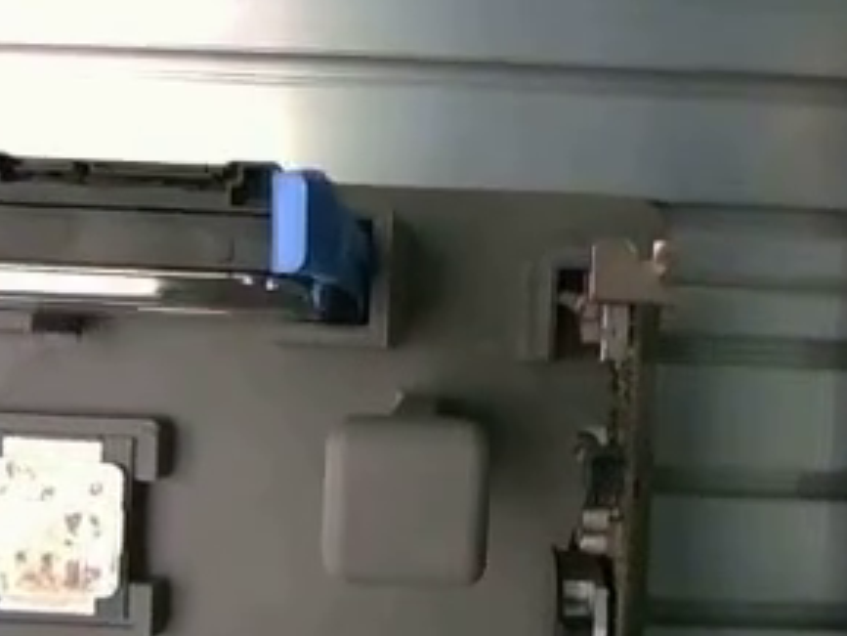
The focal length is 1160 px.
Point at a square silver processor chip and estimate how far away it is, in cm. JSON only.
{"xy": [45, 493], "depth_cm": 32.7}
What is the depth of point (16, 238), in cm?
19.2
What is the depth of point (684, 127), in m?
0.346
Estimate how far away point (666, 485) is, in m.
0.349
